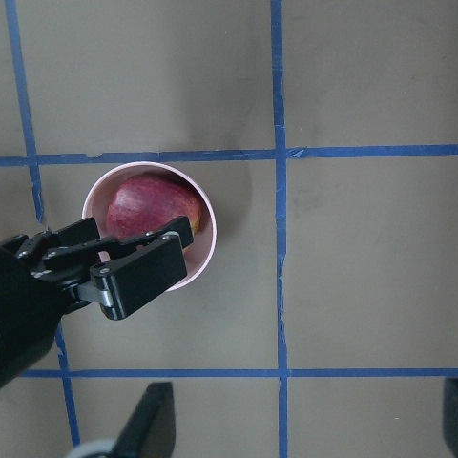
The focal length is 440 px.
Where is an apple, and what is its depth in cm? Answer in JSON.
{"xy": [149, 199], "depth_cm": 37.9}
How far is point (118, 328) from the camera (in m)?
0.476
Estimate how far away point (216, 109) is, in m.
0.415
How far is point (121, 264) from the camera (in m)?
0.254
